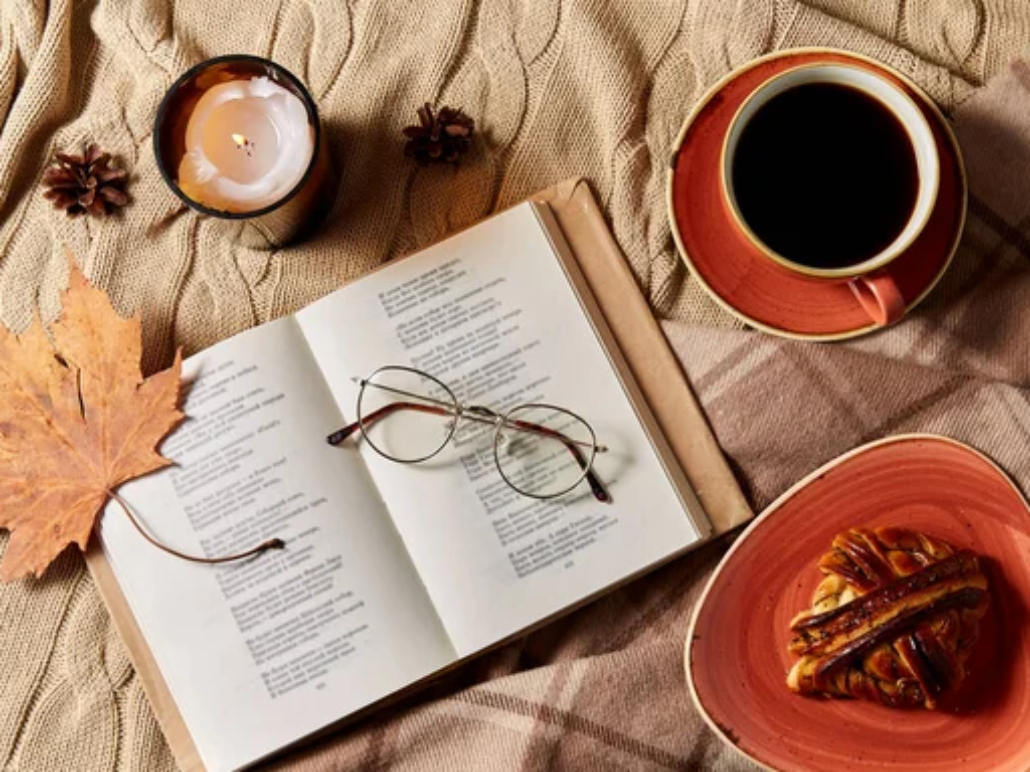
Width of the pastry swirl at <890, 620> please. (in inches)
3.8
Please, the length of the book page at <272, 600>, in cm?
21.0
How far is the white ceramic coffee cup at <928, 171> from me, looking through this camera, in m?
0.897
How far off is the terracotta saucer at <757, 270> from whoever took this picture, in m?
0.942
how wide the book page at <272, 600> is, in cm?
14.5
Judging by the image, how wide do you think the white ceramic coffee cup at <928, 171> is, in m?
0.107
